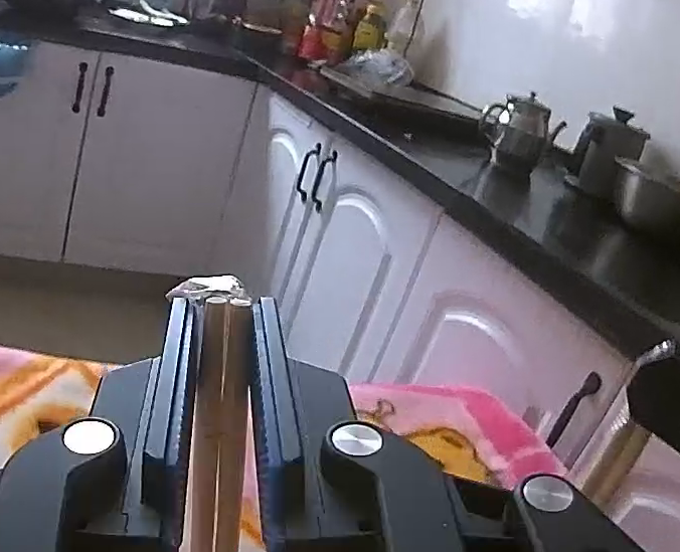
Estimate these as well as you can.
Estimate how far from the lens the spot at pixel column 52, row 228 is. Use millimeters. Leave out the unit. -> 1489
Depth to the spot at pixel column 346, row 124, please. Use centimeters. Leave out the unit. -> 112.2
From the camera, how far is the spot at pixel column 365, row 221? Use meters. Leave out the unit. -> 1.079
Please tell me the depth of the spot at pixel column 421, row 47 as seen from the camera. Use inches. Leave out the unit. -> 73.1
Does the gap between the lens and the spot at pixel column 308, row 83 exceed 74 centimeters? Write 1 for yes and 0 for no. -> 1
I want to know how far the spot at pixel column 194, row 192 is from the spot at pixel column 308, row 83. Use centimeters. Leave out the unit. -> 45.1
